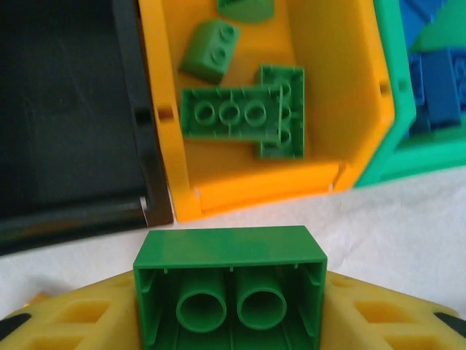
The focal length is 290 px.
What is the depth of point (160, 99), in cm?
12.6
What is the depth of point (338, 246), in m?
0.23
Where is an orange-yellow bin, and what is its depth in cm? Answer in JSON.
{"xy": [329, 36], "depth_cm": 17.5}
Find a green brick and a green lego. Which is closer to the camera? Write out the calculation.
Green brick: at (217, 113), depth ≈ 18.1 cm
Green lego: at (222, 288), depth ≈ 7.9 cm
Compare the depths: 7.9 < 18.1
Closer to the camera: green lego
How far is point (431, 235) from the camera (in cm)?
24.7
